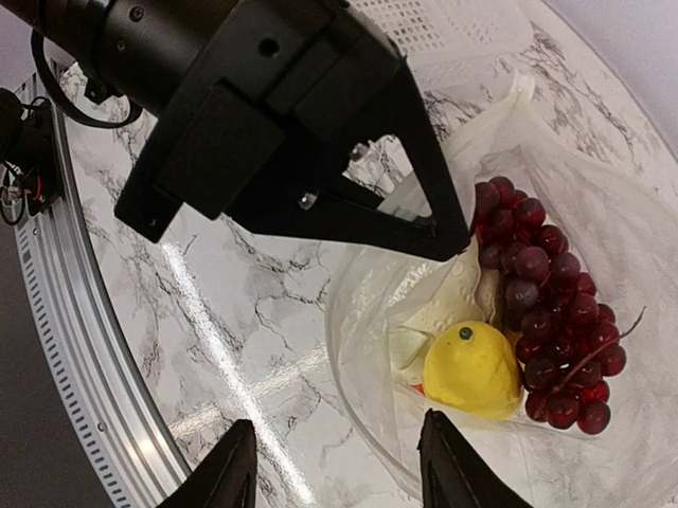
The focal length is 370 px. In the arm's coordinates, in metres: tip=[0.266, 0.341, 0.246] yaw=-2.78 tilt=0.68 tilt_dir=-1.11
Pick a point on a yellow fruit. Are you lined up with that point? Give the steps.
Yellow fruit: at (471, 376)
Spot straight below the gripper: (353, 363)
Offset right in the image ≈ 0.065 m
Offset up in the image ≈ 0.004 m
Image right, in the arm's axes = (cos(yaw), sin(yaw)) = (cos(-2.78), sin(-2.78)) = (-0.935, -0.354)
Image up, in the arm's axes = (-sin(yaw), cos(yaw)) = (0.354, -0.935)
Move = offset right * image right + offset up * image up = 0.065 * (-0.935, -0.354) + 0.004 * (0.354, -0.935) = (-0.059, -0.027) m
Target = tip + move = (0.266, 0.341) + (-0.059, -0.027) = (0.207, 0.314) m
Distance to move = sqrt((-0.059)^2 + (-0.027)^2) = 0.065 m
Lined up (within 0.02 m)? 0.065 >= 0.02, so no
